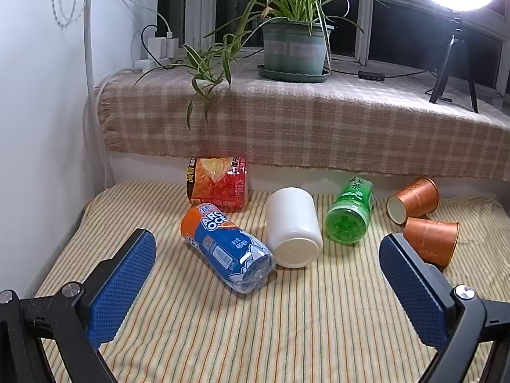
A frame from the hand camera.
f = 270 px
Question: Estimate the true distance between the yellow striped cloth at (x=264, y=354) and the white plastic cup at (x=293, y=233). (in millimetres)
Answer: 144 millimetres

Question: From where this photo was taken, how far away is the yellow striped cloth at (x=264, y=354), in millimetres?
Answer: 220 millimetres

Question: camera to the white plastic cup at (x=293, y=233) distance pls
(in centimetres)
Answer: 30.8 centimetres

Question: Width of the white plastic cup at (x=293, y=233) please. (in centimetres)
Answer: 6.8 centimetres

